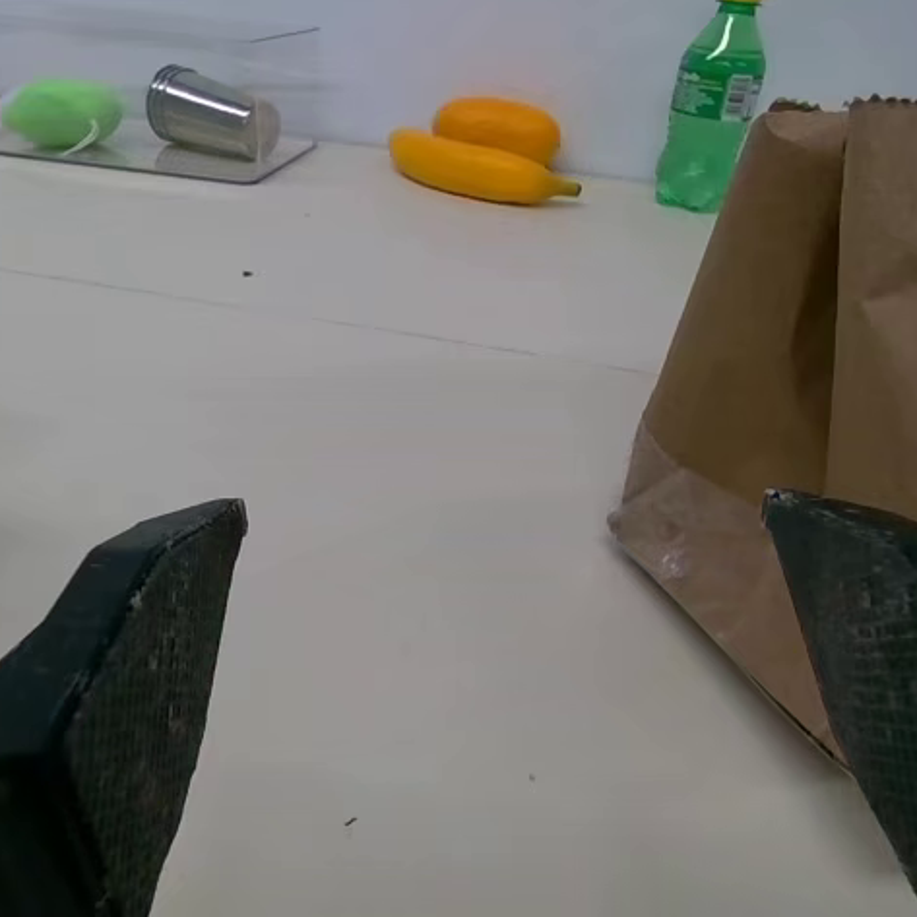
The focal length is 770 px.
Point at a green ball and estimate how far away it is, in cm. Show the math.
Location: (55, 113)
Edge pixels: (63, 80), (63, 148)
Apparent span = 148 - 80 = 68 px
Actual span ≈ 4.6 cm
Depth = focal length × actual span / apparent span = 770 × 4.6 / 68 = 52.1 cm
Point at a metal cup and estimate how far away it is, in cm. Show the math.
Location: (200, 113)
Edge pixels: (147, 94), (278, 137)
Apparent span = √((278 - 147)² + (137 - 94)²) = 138 px
Actual span ≈ 10.1 cm
Depth = focal length × actual span / apparent span = 770 × 10.1 / 138 = 56.4 cm
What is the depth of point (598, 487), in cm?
25.7
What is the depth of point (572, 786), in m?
0.160
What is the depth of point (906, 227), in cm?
13.7
